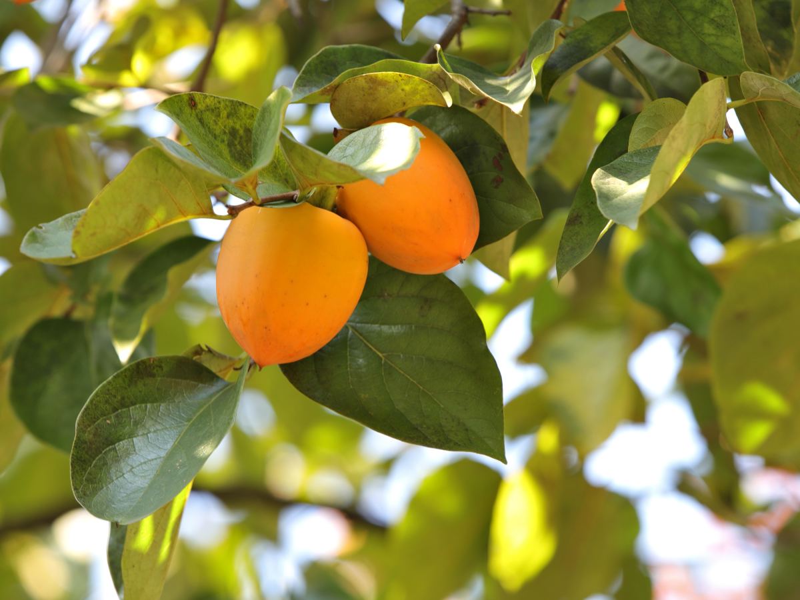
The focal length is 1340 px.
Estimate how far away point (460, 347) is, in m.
0.64
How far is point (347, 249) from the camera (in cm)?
55.8
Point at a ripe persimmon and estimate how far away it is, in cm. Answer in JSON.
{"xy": [289, 280], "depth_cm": 55.0}
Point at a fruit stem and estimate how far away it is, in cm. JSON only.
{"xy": [263, 201], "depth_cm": 56.7}
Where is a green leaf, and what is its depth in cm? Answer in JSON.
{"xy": [411, 365], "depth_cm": 64.4}
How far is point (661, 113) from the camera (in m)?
0.57
